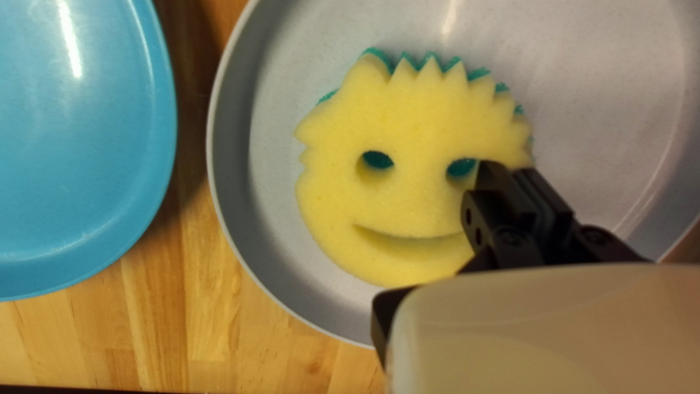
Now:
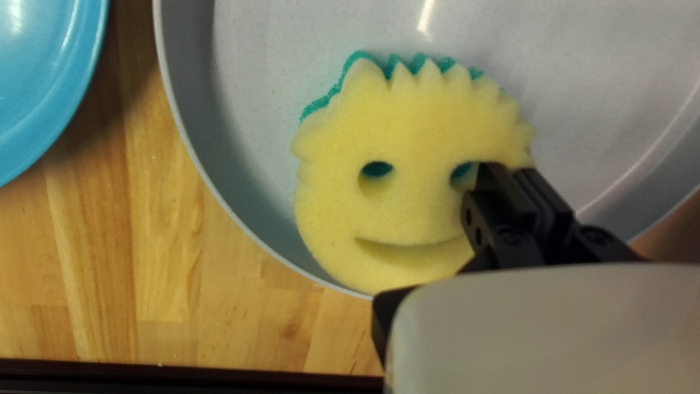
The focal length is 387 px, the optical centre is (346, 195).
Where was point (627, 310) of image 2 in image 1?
on the gripper
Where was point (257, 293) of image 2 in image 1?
[286, 338]
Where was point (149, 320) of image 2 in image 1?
[198, 359]
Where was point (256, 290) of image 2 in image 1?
[284, 337]
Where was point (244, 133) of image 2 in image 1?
[274, 224]
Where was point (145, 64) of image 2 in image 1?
[196, 176]
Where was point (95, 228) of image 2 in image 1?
[157, 292]
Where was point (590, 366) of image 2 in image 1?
on the gripper
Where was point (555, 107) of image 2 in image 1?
hidden
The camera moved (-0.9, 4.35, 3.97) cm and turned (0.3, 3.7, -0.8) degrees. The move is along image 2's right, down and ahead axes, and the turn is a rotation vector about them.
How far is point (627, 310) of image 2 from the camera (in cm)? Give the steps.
Match in image 1: it moves with the camera, so can't triangulate
Depth by eye ~ 7.0 cm
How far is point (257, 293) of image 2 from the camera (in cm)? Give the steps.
Match in image 1: (286, 338)
Lens distortion: small
Corrected for the turn = (286, 338) rotated by (-0.3, -3.7, 0.8) degrees = (258, 341)
Shift in y = 341 - 293 = 48 px
Pixels from centre = 341 - 195 = 146 px
Depth = (focal length * move down - pixels from centre * move ahead) / shift = (387 * 4.35 - 146 * 3.97) / 48 = (1683.45 - 579.62) / 48 = 1103.83 / 48 = 23.0 cm
